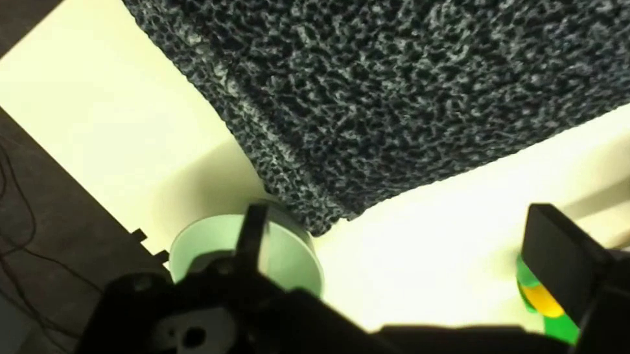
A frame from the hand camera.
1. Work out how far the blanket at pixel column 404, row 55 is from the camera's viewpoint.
It's 38.8 cm away.
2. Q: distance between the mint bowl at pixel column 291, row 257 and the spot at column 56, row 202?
The distance is about 159.7 cm.
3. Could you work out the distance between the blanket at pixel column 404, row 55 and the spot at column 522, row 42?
That's roughly 9.1 cm.
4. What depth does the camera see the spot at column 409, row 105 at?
Maybe 41.5 cm.
